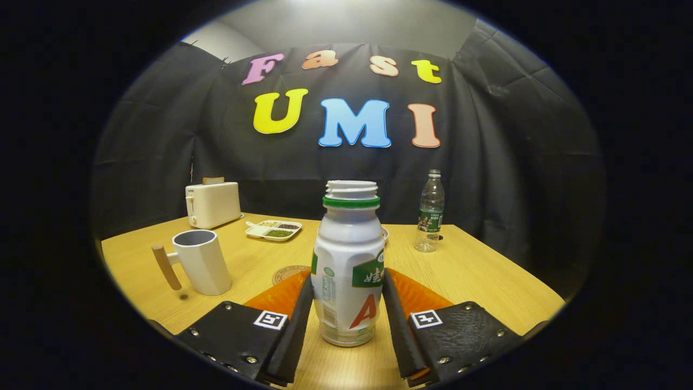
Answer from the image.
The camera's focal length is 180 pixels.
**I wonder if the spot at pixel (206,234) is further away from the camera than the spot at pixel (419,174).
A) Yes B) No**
B

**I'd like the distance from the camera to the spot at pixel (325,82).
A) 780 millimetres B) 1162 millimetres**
A

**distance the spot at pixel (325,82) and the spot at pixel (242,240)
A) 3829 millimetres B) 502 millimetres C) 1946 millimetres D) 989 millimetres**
D

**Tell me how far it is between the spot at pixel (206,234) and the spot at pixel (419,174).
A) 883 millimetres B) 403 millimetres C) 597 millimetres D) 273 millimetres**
A

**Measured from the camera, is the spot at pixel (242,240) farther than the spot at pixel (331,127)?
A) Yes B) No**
B

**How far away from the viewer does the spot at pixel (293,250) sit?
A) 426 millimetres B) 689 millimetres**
A

